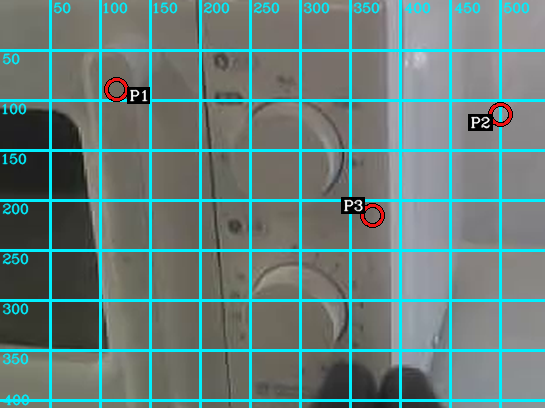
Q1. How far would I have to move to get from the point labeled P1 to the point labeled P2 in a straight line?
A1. I'd say 362 mm.

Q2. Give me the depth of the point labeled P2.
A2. 600 mm or so.

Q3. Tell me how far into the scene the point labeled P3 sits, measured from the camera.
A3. The depth is 308 mm.

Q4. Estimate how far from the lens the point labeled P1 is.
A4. Its depth is about 310 mm.

